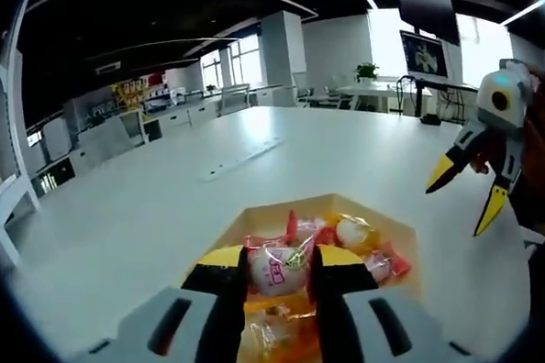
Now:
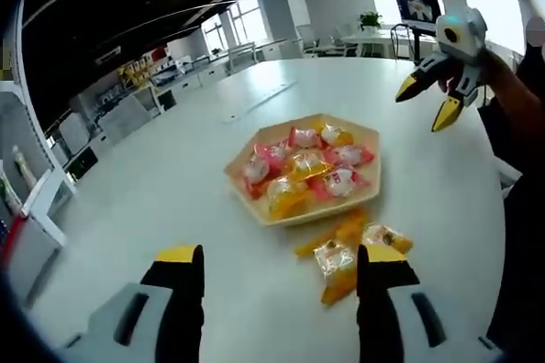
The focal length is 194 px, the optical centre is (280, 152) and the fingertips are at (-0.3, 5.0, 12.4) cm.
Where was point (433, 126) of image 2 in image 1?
[476, 228]
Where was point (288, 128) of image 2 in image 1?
[286, 212]
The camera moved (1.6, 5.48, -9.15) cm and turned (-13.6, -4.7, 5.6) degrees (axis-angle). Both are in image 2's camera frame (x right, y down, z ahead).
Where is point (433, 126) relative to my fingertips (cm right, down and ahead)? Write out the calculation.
Same point in image 1: (476, 228)
Lens distortion: too large to triangulate
Estimated depth ≈ 18.6 cm
Right of the camera ≈ 19.3 cm
Down from the camera ≈ -3.4 cm
From the fingertips = (right, down, depth) − fingertips = (19.3, -3.4, 18.6) − (-0.3, 5.0, 12.4) = (19.6, -8.4, 6.2) cm
Between the fingers? no
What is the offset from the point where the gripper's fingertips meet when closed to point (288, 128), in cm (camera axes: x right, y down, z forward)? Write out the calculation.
Same point in image 1: (286, 212)
Lens distortion: small
Corrected for the turn = (286, 212) rotated by (13.6, 4.7, -5.6) degrees = (305, 163)
Disparity in y = 163 − 128 = 35 px
Pixels from centre = 163 − 152 = 11 px
Depth = (focal length × move down − pixels from centre × move ahead) / disparity = (194 × 5.48 − 11 × (-9.15)) / 35 = (1063.12 − (-100.65)) / 35 = 1163.77 / 35 = 33.3 cm
Right of the camera ≈ 1.5 cm
Down from the camera ≈ -4.2 cm
From the fingertips = (right, down, depth) − fingertips = (1.5, -4.2, 33.3) − (-0.3, 5.0, 12.4) = (1.8, -9.2, 20.9) cm
Between the fingers? no
